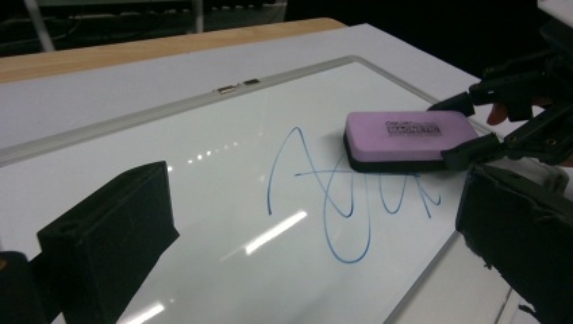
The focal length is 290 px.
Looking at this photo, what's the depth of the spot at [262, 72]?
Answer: 36.9 centimetres
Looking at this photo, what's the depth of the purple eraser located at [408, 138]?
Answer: 24.6 centimetres
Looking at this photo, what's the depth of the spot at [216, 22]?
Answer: 207.2 centimetres
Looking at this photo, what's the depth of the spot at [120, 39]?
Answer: 163.5 centimetres
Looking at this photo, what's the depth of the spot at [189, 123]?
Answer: 26.3 centimetres
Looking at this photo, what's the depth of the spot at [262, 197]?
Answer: 21.7 centimetres
